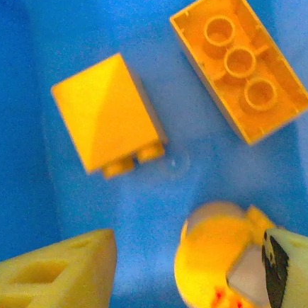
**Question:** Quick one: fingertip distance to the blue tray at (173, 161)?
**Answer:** Roughly 53 mm.

